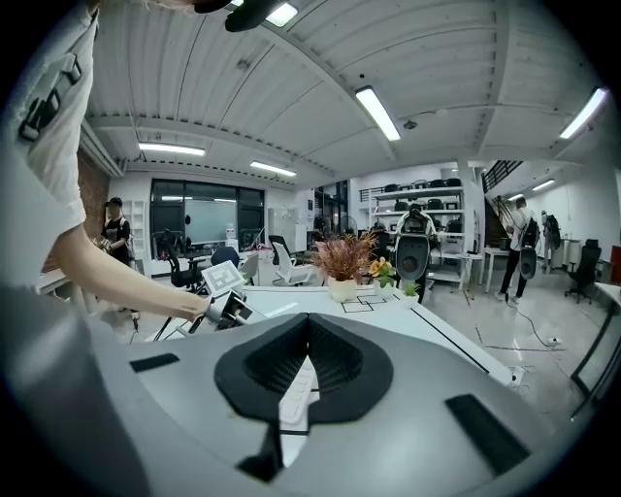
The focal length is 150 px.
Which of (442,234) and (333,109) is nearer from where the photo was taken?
(333,109)

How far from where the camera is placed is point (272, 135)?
2249 millimetres

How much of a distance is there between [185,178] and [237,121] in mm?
2562

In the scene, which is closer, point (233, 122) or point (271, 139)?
point (233, 122)

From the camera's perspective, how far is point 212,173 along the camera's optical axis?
3.310m

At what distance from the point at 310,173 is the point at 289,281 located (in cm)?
330.3

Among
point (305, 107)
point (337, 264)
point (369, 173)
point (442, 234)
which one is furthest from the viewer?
point (369, 173)

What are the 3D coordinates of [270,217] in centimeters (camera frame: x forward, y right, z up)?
(450.0, -125.2, 81.7)

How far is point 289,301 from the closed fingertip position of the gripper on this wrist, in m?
0.432

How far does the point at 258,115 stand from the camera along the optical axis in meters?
1.720

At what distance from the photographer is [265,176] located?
13.505 ft

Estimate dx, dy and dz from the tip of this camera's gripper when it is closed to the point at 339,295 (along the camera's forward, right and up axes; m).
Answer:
(0.381, 0.108, -0.127)

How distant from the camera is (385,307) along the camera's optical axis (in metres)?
0.428

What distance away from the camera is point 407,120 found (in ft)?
5.337

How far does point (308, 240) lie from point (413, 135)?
14.315ft

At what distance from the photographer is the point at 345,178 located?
381.9 cm

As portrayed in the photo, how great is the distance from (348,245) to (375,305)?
22.5 cm

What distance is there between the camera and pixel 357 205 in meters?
4.870

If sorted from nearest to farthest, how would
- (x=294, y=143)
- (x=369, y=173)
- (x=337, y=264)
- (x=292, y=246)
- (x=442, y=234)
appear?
1. (x=337, y=264)
2. (x=442, y=234)
3. (x=294, y=143)
4. (x=369, y=173)
5. (x=292, y=246)

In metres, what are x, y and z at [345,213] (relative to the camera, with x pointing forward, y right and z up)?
(5.039, 1.273, 1.087)

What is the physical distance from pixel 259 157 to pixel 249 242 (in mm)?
2511

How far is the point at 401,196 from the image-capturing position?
2732 millimetres

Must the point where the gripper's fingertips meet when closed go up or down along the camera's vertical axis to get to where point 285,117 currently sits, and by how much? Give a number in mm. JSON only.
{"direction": "up", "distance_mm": 1985}

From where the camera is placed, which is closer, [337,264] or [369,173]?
[337,264]

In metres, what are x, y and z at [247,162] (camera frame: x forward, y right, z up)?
(3.204, -1.534, 2.011)

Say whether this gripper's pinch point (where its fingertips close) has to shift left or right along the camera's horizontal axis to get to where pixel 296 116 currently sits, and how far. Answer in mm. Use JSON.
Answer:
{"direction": "left", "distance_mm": 198}

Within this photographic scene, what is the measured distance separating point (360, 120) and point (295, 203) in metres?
3.388
